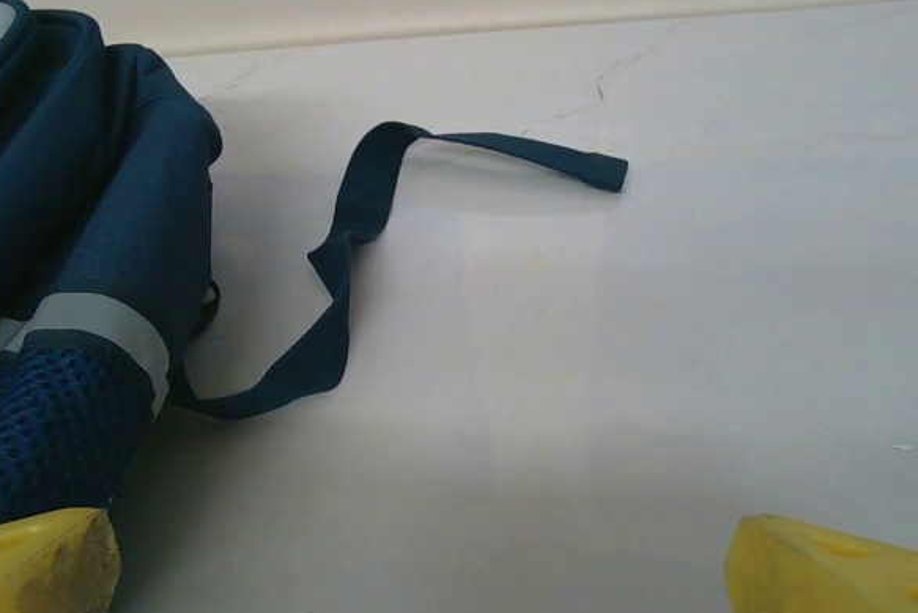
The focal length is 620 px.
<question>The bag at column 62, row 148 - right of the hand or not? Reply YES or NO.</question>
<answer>NO.</answer>
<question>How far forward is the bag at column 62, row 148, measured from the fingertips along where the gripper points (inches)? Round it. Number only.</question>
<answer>4</answer>
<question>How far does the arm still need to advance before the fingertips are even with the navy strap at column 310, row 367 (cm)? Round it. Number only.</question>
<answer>11</answer>
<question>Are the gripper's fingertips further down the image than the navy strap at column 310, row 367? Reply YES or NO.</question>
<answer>YES.</answer>
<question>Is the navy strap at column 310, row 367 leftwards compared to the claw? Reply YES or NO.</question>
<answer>YES.</answer>
